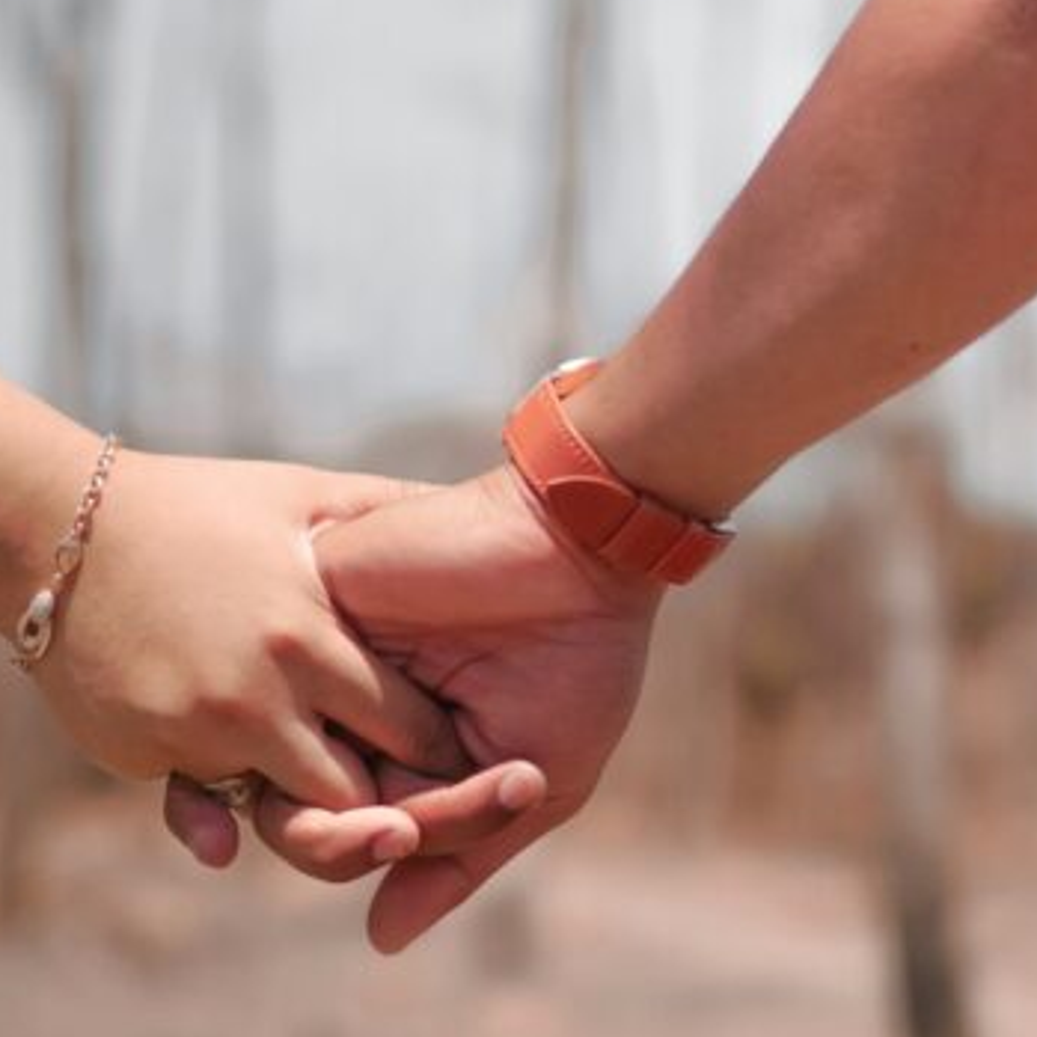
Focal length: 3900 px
Estimate the real-world distance between the gold chain bracelet at 66,563 and the orange wristwatch at 601,488. Report lengths in centimetres.

14.0 cm

how long the orange wristwatch is (centimetres)?

6.3 cm

The gold chain bracelet: how long (centimetres)?

6.4 cm

